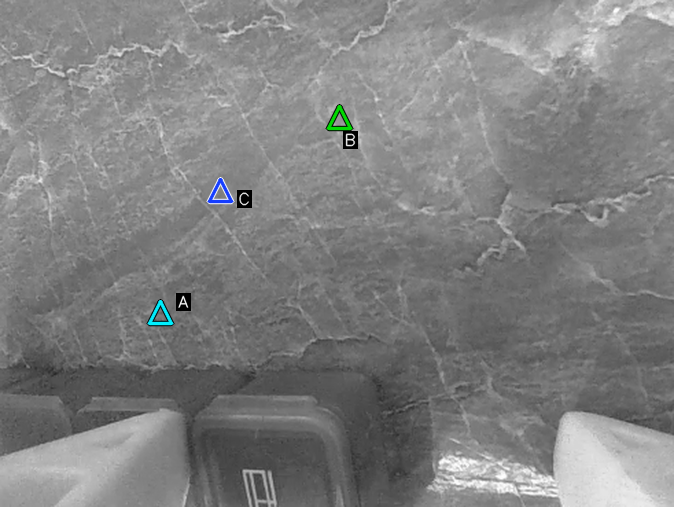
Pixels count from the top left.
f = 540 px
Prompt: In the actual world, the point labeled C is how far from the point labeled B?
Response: The estimated distance from the point labeled B to the point labeled C is 3.0 centimetres.

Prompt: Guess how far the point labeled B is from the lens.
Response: In camera coordinates, the point labeled B has a depth of 9.8 centimetres.

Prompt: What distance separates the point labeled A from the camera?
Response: The point labeled A appears at a camera distance of 12.5 centimetres.

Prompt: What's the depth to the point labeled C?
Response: The estimated depth of the point labeled C from the camera is 11.2 centimetres.

